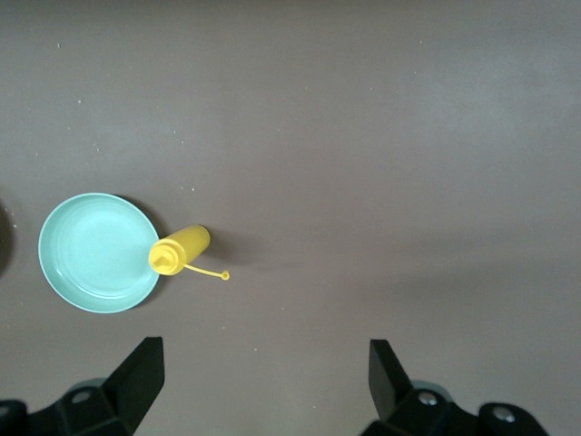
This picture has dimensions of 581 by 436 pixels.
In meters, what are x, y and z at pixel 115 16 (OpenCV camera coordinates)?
(-0.273, -0.313, 0.537)

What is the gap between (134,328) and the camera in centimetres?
60.4

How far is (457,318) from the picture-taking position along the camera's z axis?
601 mm

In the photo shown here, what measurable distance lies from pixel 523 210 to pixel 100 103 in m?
0.71

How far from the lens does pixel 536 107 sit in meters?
0.56

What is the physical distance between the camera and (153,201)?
0.57 m

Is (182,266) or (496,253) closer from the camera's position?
(182,266)

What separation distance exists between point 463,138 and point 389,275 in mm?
252

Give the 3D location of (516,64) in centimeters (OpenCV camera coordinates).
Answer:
(35.1, -24.3, 54.7)

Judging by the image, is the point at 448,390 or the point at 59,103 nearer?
the point at 59,103

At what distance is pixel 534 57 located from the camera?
0.55 m

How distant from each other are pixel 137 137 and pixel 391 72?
0.42 m

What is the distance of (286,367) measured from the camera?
61.3 centimetres

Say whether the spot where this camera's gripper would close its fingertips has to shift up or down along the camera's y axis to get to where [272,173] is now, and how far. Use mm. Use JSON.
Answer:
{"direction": "up", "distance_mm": 134}

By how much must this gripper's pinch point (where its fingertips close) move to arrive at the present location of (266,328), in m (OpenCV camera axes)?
(-0.034, 0.127, 0.439)

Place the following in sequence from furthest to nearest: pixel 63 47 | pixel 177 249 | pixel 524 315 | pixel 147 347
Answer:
pixel 524 315, pixel 63 47, pixel 177 249, pixel 147 347

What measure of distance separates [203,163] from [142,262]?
0.19m

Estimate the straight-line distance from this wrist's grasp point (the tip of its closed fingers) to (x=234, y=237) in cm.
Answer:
42.6

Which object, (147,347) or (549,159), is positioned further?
(549,159)

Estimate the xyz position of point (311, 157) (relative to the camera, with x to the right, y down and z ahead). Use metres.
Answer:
(0.031, -0.099, 0.564)

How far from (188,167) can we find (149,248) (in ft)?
0.49

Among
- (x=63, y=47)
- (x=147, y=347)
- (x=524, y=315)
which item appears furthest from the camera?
(x=524, y=315)

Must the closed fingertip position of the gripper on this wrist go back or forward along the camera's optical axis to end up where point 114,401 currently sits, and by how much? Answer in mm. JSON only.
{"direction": "back", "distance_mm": 52}

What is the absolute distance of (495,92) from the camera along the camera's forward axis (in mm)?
552

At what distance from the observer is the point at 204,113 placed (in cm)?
55.6

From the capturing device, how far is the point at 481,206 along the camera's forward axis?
1.889 ft

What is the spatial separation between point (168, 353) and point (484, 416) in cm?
60.8
